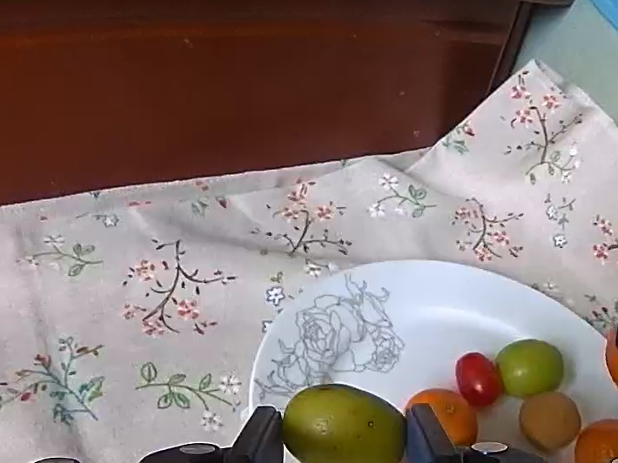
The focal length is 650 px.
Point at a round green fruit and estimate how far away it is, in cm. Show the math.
Pixel: (530, 367)
Edges: (524, 339), (539, 394)
Size in the image = √((539 − 524)² + (394 − 339)²) = 57 px
True size ≈ 2.7 cm
Depth = focal length × true size / size in the image = 650 × 2.7 / 57 = 30.8 cm
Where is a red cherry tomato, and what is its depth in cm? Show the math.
Pixel: (478, 377)
Edges: (468, 352), (486, 406)
Size in the image = √((486 − 468)² + (406 − 352)²) = 57 px
True size ≈ 2.7 cm
Depth = focal length × true size / size in the image = 650 × 2.7 / 57 = 30.8 cm
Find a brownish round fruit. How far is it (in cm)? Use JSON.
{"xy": [549, 419], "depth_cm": 27.7}
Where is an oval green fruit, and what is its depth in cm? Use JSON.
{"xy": [343, 429], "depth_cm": 14.0}
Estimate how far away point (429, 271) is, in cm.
35.2
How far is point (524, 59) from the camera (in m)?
0.431
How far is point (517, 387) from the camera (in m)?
0.295
